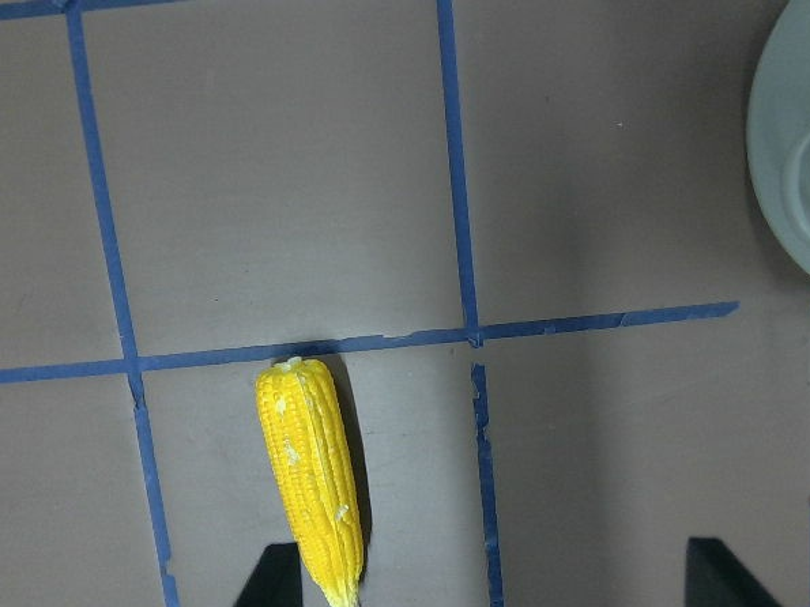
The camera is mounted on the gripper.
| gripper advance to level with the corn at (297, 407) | 23.8 centimetres |
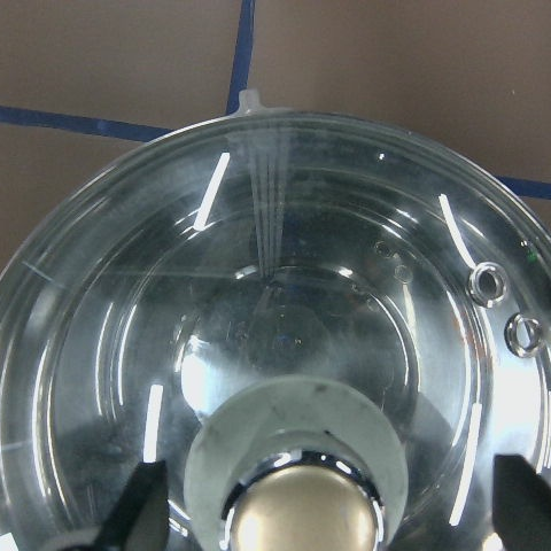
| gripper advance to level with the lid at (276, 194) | 5.9 centimetres |
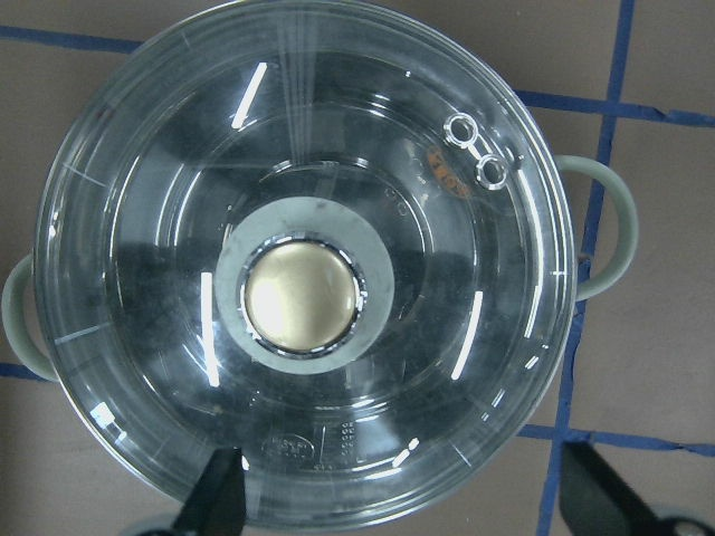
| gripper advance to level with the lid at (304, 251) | 2.1 centimetres |
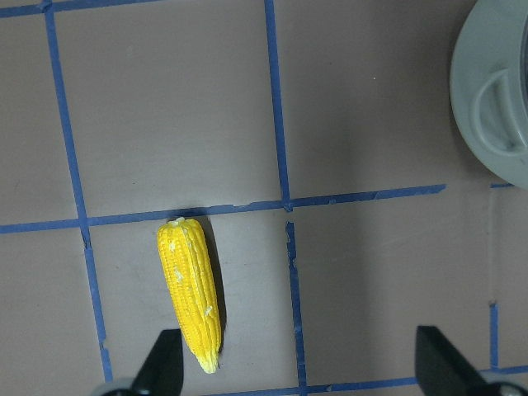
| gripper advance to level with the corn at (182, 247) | 24.4 centimetres |
